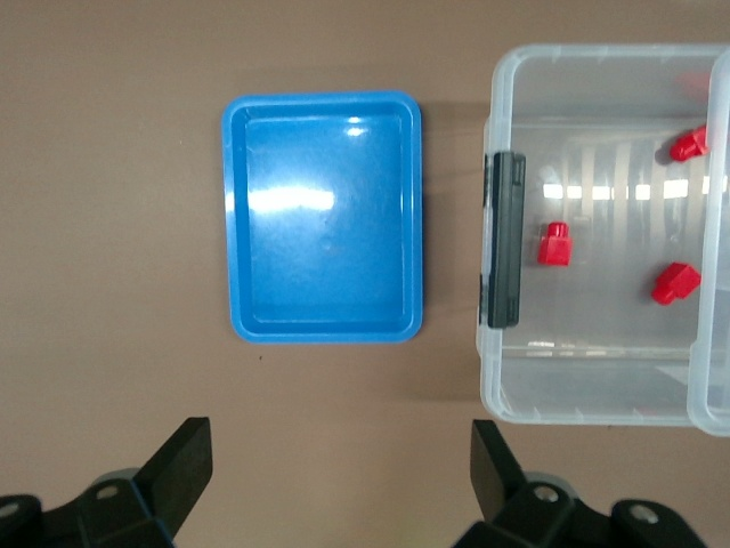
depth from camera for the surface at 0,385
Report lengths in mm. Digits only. 660
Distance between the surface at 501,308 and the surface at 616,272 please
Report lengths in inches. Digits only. 10.6
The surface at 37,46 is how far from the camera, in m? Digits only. 0.602
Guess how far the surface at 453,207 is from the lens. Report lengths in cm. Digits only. 61.2
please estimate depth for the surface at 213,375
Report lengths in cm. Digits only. 64.9
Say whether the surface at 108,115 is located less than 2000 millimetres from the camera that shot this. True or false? true
